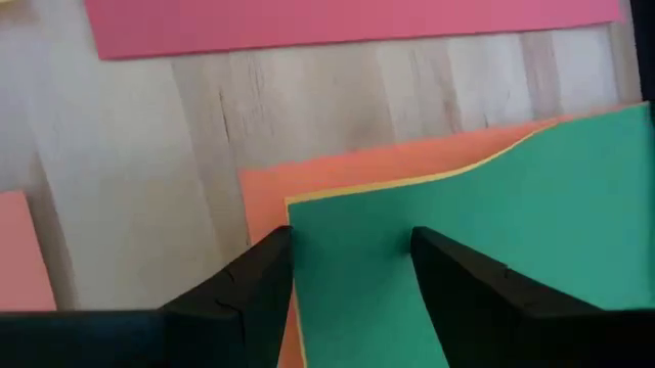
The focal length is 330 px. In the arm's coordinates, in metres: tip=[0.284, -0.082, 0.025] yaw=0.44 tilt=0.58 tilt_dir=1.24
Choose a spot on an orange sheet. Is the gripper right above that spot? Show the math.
Orange sheet: pixel (26, 290)
Spot straight below the gripper: (349, 239)
Offset right in the picture ≈ -0.095 m
Offset up in the picture ≈ -0.013 m
Picture right, in the arm's axes = (cos(yaw), sin(yaw)) = (cos(0.44), sin(0.44)) = (0.905, 0.426)
Picture up, in the arm's axes = (-sin(yaw), cos(yaw)) = (-0.426, 0.905)
Move = offset right × picture right + offset up × picture up = -0.095 × (0.905, 0.426) + (-0.013) × (-0.426, 0.905) = (-0.080, -0.052) m
Goal = tip + move = (0.284, -0.082) + (-0.080, -0.052) = (0.204, -0.134) m
Distance to move = √((-0.080)² + (-0.052)²) = 0.095 m
Lined up (within 0.02 m)? 0.095 ≥ 0.02, so no
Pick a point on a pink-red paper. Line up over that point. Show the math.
Pink-red paper: pixel (141, 27)
Spot straight below the gripper: (349, 239)
Offset right in the picture ≈ -0.067 m
Offset up in the picture ≈ 0.072 m
Picture right, in the arm's axes = (cos(yaw), sin(yaw)) = (cos(0.44), sin(0.44)) = (0.905, 0.426)
Picture up, in the arm's axes = (-sin(yaw), cos(yaw)) = (-0.426, 0.905)
Move = offset right × picture right + offset up × picture up = -0.067 × (0.905, 0.426) + 0.072 × (-0.426, 0.905) = (-0.091, 0.037) m
Goal = tip + move = (0.284, -0.082) + (-0.091, 0.037) = (0.193, -0.045) m
Distance to move = √((-0.091)² + 0.037²) = 0.098 m
Lined up before moving (within 0.02 m)? 0.098 ≥ 0.02, so no
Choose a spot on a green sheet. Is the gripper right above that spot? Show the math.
Green sheet: pixel (549, 209)
Spot straight below the gripper: (349, 239)
Offset right in the picture ≈ 0.114 m
Offset up in the picture ≈ 0.009 m
Picture right, in the arm's axes = (cos(yaw), sin(yaw)) = (cos(0.44), sin(0.44)) = (0.905, 0.426)
Picture up, in the arm's axes = (-sin(yaw), cos(yaw)) = (-0.426, 0.905)
Move = offset right × picture right + offset up × picture up = 0.114 × (0.905, 0.426) + 0.009 × (-0.426, 0.905) = (0.099, 0.057) m
Goal = tip + move = (0.284, -0.082) + (0.099, 0.057) = (0.383, -0.025) m
Distance to move = √(0.099² + 0.057²) = 0.114 m
Lined up (within 0.02 m)? 0.114 ≥ 0.02, so no
